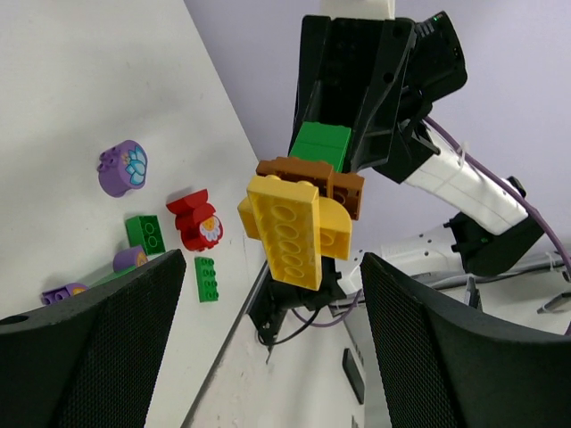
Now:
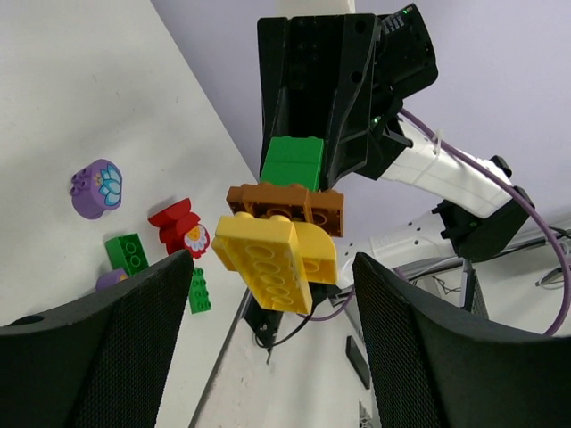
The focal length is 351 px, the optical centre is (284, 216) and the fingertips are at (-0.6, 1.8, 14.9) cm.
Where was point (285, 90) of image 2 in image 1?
[320, 83]
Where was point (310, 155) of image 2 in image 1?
[337, 141]
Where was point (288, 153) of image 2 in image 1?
[317, 137]
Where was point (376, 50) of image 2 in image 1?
[410, 55]
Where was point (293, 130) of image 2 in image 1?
[322, 120]
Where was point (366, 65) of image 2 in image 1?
[398, 67]
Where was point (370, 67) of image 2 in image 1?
[402, 70]
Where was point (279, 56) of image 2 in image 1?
[319, 52]
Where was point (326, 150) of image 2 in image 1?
[352, 138]
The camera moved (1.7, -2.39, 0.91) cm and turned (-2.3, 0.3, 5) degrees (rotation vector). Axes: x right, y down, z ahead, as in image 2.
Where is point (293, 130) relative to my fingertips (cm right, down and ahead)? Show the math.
In image 1: (322, 120)
Lens distortion: small
With the camera's turn undone = (322, 120) rotated by (2.3, -0.3, -5) degrees = (311, 102)
Parallax in y = 102 − 130 = -28 px
Pixels from centre = 102 − 216 = -114 px
Depth = (focal length × move down − pixels from centre × move ahead) / parallax = (351 × (-2.39) − (-114) × 0.91) / (-28) = (-838.89 − (-103.74)) / (-28) = -735.15 / (-28) = 26.3 cm
Right of the camera = (x − centre x) × depth / focal length = (293 − 284) × 26.3 / 351 = 0.7 cm
Down from the camera = (y − centre y) × depth / focal length = (130 − 216) × 26.3 / 351 = -6.4 cm
Offset = (right, down, depth) − fingertips = (0.7, -6.4, 26.3) − (-0.6, 1.8, 14.9) = (1.3, -8.2, 11.4) cm
Between the fingers? no
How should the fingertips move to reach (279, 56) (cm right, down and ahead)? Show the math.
In image 1: (319, 52)
Lens distortion: small
With the camera's turn undone = (319, 52) rotated by (2.3, -0.3, -5) degrees = (303, 32)
Parallax in x = 303 − 279 = 24 px
Pixels from centre = 303 − 284 = 19 px
Depth = (focal length × move right − pixels from centre × move ahead) / parallax = (351 × 1.7 − 19 × 0.91) / 24 = (596.7 − 17.29) / 24 = 579.41 / 24 = 24.1 cm
Right of the camera = (x − centre x) × depth / focal length = (279 − 284) × 24.1 / 351 = -0.3 cm
Down from the camera = (y − centre y) × depth / focal length = (56 − 216) × 24.1 / 351 = -11.0 cm
Offset = (right, down, depth) − fingertips = (-0.3, -11.0, 24.1) − (-0.6, 1.8, 14.9) = (0.3, -12.8, 9.2) cm
Between the fingers? no
